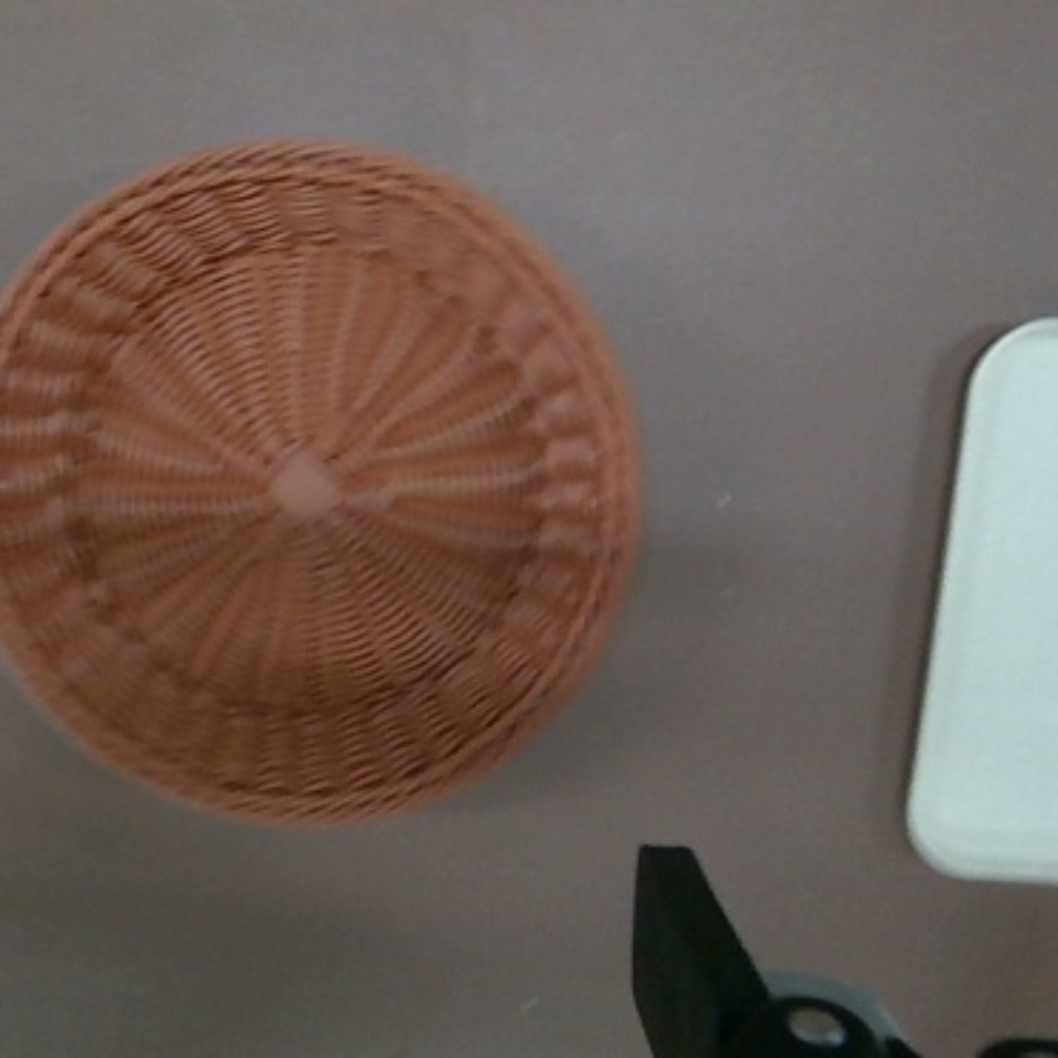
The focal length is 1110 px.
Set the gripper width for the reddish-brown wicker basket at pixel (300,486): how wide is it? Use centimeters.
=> Around 29.0 cm, I'd say.
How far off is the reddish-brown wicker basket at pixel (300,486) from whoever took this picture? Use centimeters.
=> 51.3 cm.
